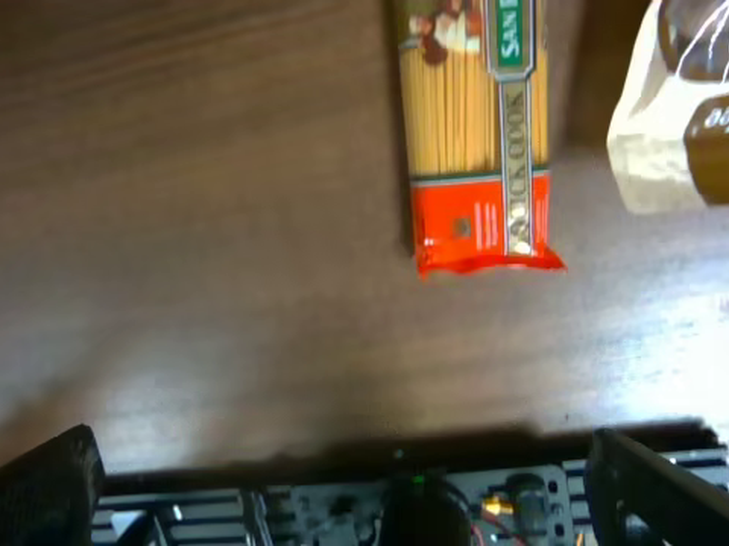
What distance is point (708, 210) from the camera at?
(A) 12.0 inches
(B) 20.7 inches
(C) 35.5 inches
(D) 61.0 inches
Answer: (A)
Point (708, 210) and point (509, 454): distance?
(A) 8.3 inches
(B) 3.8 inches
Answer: (A)
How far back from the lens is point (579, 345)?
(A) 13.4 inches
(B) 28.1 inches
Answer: (A)
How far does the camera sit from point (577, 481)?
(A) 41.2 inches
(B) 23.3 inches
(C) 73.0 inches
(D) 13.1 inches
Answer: (D)
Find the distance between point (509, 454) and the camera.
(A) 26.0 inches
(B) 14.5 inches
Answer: (B)
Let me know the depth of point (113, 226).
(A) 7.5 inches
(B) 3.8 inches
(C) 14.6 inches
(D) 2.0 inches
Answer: (C)
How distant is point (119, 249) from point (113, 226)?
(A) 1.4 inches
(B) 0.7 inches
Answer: (B)
